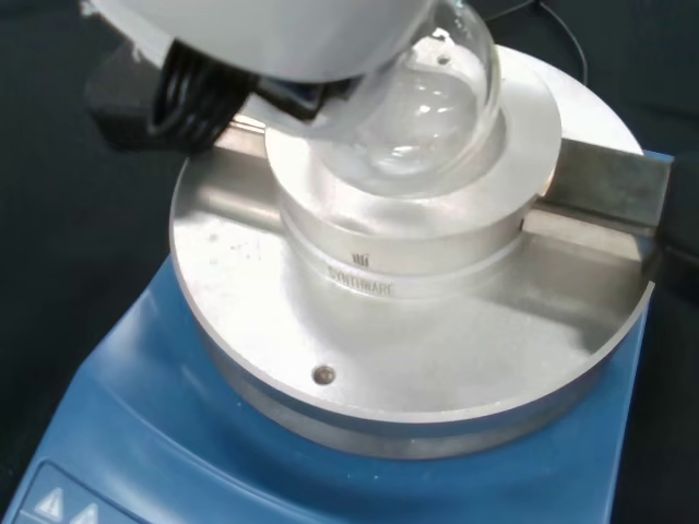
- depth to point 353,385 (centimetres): 17
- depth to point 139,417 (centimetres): 20
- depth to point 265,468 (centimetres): 19
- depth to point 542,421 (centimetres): 18
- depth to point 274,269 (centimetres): 19
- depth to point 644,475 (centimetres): 24
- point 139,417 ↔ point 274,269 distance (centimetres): 6
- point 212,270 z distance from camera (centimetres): 19
